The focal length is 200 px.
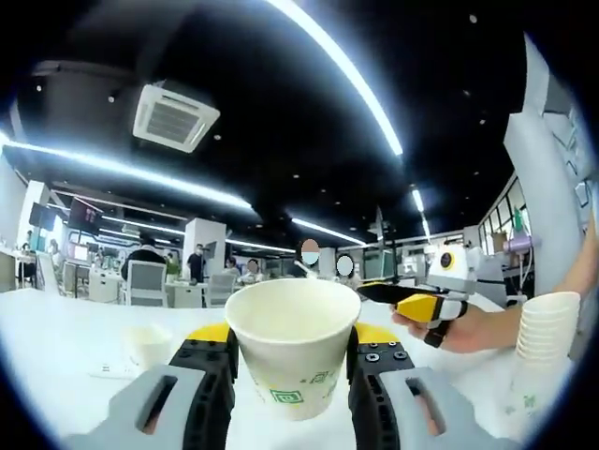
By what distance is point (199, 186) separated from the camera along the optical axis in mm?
3666

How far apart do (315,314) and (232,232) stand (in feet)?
21.256

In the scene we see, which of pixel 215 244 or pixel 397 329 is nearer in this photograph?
pixel 397 329

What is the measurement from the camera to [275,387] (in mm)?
84

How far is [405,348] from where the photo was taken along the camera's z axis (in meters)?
0.330

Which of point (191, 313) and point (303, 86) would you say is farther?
point (303, 86)

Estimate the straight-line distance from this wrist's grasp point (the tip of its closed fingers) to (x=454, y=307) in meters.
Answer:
0.162

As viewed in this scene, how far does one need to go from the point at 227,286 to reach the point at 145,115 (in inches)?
104.09

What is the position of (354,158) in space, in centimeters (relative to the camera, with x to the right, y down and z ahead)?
(90.7, -118.8, 291.5)

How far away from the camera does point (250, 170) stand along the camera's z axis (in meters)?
3.242

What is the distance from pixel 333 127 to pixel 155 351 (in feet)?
8.860

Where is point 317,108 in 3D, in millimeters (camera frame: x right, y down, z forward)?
(243, -1483, 2008)

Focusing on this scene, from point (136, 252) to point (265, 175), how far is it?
2.483 meters

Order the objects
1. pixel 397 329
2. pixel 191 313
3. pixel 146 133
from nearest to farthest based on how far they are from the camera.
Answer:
1. pixel 397 329
2. pixel 191 313
3. pixel 146 133

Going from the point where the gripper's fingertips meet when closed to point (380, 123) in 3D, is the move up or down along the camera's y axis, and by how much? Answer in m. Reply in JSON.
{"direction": "up", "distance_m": 1.316}

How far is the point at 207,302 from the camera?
8.445 ft

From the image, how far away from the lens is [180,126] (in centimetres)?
182.4

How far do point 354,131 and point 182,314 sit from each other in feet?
8.812

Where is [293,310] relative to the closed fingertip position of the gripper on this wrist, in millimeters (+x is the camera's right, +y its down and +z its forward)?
(0, 0, -1)

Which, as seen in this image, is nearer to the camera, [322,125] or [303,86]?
[303,86]

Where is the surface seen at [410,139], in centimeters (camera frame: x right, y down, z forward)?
(163.8, -136.4, 229.5)

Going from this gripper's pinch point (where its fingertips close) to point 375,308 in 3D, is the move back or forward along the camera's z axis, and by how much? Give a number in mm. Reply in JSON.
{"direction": "forward", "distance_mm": 729}

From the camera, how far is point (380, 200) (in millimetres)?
4174

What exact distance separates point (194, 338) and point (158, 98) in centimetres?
239.4

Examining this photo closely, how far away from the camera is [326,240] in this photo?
599.7 centimetres

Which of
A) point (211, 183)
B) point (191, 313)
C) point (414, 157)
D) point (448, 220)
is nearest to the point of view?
point (191, 313)

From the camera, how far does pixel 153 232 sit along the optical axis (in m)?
5.300
